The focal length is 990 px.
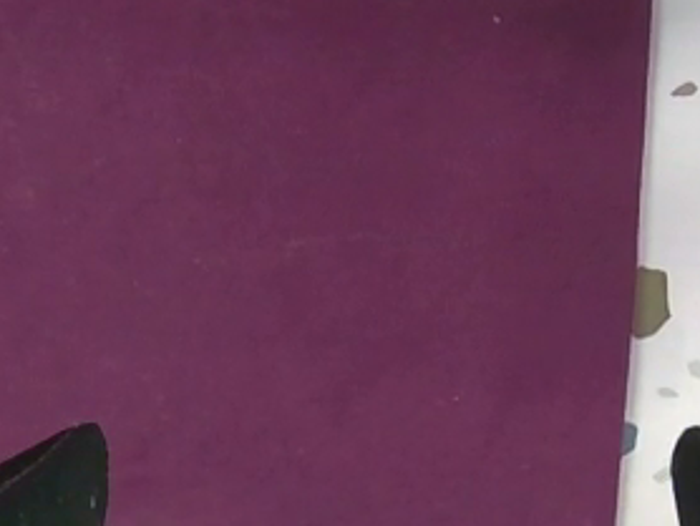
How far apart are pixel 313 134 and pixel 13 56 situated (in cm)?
7.5

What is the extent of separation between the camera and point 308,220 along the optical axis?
0.814 feet

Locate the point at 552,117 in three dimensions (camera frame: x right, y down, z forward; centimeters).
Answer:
(4.5, -3.2, 21.9)

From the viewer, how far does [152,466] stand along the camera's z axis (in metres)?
0.309

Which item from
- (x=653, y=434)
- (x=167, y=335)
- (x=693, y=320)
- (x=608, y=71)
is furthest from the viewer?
(x=167, y=335)

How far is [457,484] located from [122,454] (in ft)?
0.345

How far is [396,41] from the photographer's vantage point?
0.719 feet

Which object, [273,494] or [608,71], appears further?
[273,494]

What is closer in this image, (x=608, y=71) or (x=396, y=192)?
(x=608, y=71)

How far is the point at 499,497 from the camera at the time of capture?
0.922ft

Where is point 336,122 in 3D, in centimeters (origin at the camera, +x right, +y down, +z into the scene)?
(-0.3, -3.2, 23.2)

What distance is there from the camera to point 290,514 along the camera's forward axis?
0.305 metres

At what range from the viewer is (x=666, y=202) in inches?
8.82

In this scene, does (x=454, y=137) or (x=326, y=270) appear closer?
(x=454, y=137)

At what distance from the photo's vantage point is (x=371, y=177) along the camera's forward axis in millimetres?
238

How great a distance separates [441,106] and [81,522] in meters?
0.127

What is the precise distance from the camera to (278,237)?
25.3 centimetres

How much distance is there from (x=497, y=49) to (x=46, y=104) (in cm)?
11.2

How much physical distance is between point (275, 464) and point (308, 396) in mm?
30

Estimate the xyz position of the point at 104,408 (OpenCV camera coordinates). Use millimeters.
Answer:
(-74, 44, 300)

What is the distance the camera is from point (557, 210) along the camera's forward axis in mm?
230

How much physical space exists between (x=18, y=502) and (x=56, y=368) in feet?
0.612

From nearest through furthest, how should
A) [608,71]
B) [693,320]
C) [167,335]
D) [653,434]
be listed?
[608,71]
[693,320]
[653,434]
[167,335]
